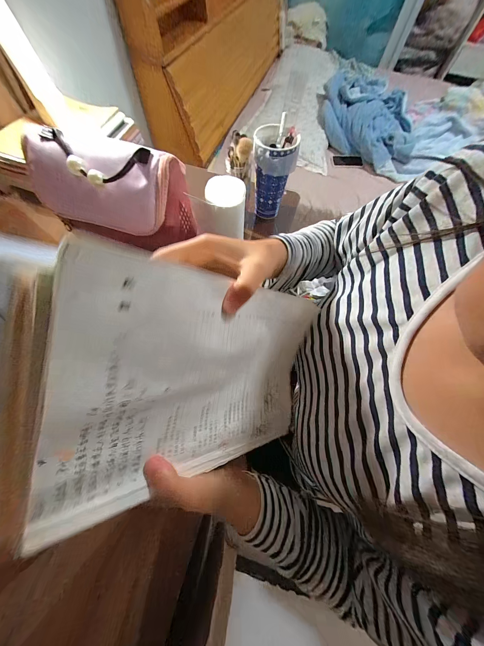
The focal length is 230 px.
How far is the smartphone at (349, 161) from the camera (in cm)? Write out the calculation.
Edges: (332, 160), (362, 162)
Actual size across the line of sight ≈ 16.1 cm
Apparent size = √((362 - 332)² + (162 - 160)²) = 30 px
Depth = focal length × actual size / apparent size = 230 × 16.1 / 30 = 123.4 cm
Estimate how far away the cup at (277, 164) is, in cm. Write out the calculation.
Edges: (275, 124), (275, 218)
Actual size across the line of sight ≈ 20.9 cm
Apparent size = 218 - 124 = 94 px
Depth = focal length × actual size / apparent size = 230 × 20.9 / 94 = 51.1 cm
